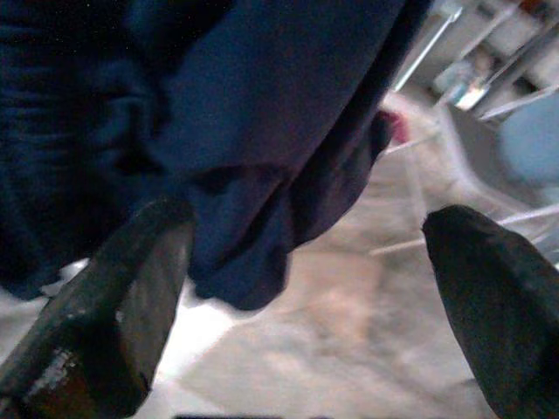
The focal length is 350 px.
The spot at (322, 367) appears at a camera distance of 0.907 m.
The distance from the camera to the spot at (124, 312) is 0.059 m.
From the lens, the spot at (496, 298) is about 0.068 m away.
The 3D distance between the spot at (496, 298) and the spot at (322, 367) comes to 0.932 m.
The z-distance from the camera to the spot at (367, 322) is 1.018 m.
Looking at the spot at (440, 264) and the spot at (545, 134), the camera sits closer to the spot at (440, 264).
